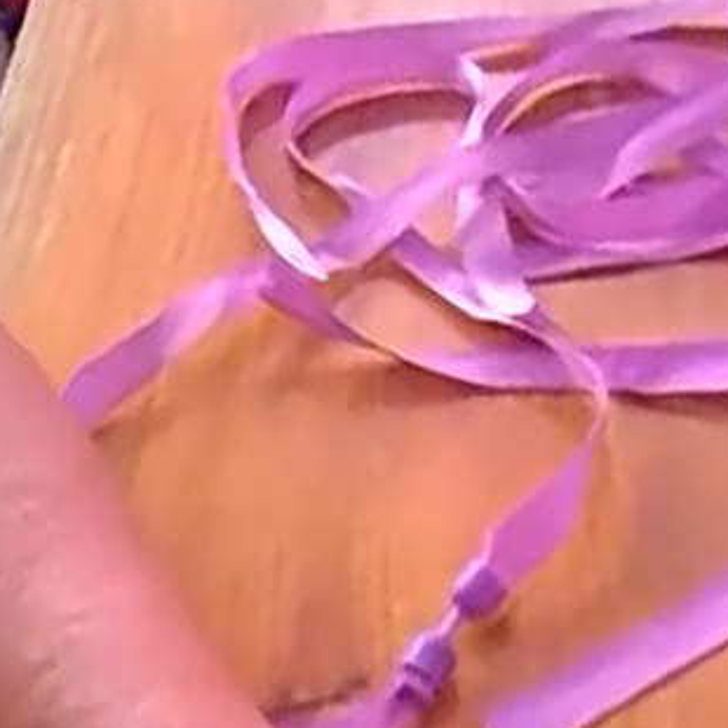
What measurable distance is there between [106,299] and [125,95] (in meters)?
0.069

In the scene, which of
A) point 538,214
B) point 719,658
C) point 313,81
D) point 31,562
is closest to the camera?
point 31,562

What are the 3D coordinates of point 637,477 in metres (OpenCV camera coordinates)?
(0.049, 0.020, 0.342)

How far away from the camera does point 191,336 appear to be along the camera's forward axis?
1.207 feet

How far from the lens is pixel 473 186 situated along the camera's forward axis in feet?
1.276

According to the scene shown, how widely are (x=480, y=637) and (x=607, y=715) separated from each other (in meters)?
0.028

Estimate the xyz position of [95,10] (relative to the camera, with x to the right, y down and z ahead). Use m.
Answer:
(-0.068, -0.089, 0.475)

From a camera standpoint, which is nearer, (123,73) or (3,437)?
(3,437)

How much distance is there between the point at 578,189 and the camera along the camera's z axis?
38.4 cm

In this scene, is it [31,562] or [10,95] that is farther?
[10,95]

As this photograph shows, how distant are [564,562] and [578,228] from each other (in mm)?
82

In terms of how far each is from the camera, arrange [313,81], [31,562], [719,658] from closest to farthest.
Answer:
[31,562] < [719,658] < [313,81]

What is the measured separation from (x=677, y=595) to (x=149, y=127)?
174 mm

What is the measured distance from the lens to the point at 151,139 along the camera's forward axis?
423 mm

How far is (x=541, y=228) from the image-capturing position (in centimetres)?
38.6

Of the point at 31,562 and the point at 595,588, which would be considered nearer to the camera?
the point at 31,562

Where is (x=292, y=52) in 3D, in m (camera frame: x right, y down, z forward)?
(-0.017, -0.072, 0.436)

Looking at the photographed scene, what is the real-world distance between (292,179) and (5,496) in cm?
15.3

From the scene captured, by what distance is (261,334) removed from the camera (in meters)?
0.373

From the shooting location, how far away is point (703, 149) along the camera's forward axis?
404 mm

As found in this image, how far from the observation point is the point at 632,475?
1.123 feet

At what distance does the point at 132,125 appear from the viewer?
1.412 ft

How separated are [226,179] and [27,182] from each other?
0.180ft
